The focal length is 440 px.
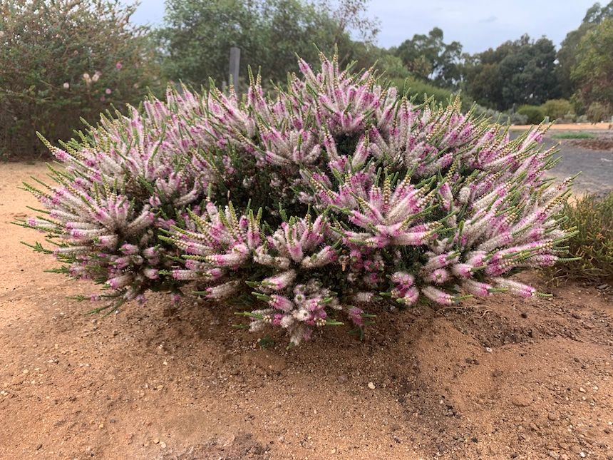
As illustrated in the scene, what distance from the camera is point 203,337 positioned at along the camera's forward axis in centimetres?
297

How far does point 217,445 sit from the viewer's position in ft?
7.08

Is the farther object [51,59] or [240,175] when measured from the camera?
[51,59]

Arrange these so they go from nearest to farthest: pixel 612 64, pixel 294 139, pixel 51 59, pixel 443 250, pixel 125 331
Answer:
pixel 443 250
pixel 294 139
pixel 125 331
pixel 51 59
pixel 612 64

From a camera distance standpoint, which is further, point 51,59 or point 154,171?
point 51,59

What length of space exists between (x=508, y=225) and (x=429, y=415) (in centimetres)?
110

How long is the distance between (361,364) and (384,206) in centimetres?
120

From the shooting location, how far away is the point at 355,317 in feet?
7.73

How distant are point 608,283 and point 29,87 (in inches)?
408

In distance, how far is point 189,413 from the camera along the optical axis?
7.74 ft

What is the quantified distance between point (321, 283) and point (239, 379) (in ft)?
2.84

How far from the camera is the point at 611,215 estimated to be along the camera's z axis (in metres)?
4.14

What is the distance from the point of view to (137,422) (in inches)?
90.7

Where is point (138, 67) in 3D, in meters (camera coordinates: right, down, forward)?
(-3.95, -3.83, 10.33)

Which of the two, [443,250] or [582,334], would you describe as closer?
[443,250]

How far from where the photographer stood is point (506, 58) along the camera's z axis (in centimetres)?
5047

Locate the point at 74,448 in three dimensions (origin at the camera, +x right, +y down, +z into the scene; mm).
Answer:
(-1138, 1069, 2150)

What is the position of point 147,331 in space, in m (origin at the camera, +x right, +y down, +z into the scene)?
(-1.12, 0.71, 3.09)

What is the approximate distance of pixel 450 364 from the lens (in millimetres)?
2752

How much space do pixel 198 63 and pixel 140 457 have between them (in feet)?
52.0

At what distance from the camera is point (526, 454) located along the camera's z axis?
6.97ft

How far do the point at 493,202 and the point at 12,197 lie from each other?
7421 mm

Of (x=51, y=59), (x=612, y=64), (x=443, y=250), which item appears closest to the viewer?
(x=443, y=250)
